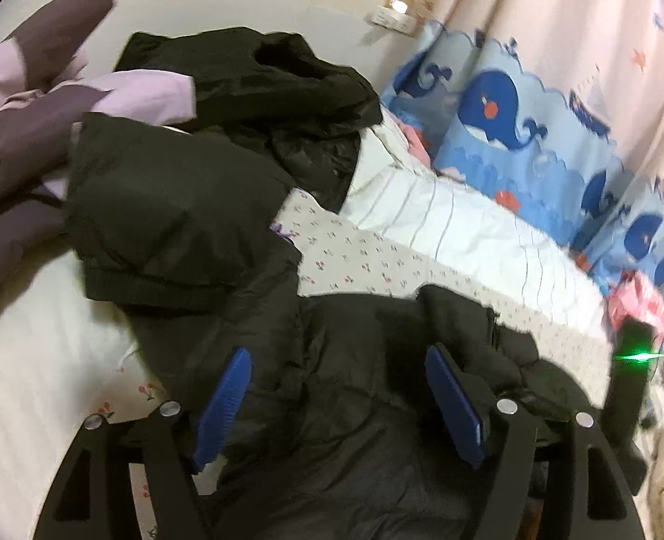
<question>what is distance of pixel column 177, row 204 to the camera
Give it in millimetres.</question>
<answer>140 mm</answer>
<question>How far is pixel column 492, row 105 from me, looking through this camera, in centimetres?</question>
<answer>65.6 cm</answer>
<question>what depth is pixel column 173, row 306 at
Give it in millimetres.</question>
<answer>171 mm</answer>
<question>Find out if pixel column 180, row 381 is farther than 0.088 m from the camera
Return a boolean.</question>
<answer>True</answer>
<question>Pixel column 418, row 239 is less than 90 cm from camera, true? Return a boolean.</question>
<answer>True</answer>
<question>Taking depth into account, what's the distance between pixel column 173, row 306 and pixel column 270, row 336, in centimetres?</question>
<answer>7.2 cm</answer>
